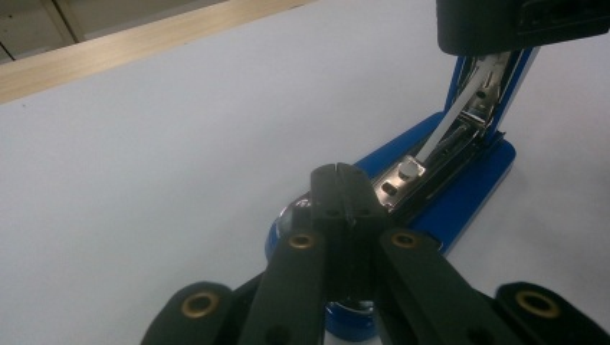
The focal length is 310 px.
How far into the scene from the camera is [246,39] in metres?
0.250

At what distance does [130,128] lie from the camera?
0.582 feet

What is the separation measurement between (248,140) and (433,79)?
0.140m

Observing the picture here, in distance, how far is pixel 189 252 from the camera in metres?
0.130

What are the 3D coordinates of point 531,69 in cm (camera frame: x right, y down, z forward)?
(17.1, -7.8, 23.4)

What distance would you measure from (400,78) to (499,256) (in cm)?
13.6

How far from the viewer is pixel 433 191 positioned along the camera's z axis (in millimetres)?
126

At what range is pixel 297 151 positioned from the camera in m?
0.170

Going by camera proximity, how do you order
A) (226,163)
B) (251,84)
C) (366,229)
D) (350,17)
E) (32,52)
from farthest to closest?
(32,52) > (350,17) > (251,84) > (226,163) > (366,229)

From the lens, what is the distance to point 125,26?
47.24 inches

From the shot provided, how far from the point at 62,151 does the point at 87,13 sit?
4.090ft

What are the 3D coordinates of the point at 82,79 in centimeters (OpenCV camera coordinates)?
(-14.8, -6.2, 20.6)

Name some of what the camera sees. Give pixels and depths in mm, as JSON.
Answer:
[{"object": "shiny steel magazine", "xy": [423, 164], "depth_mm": 120}]

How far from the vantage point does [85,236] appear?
0.436ft

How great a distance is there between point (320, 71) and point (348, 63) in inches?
0.96

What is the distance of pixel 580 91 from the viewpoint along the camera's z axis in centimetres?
21.8

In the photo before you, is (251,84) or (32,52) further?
(32,52)

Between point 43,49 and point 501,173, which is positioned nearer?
point 501,173
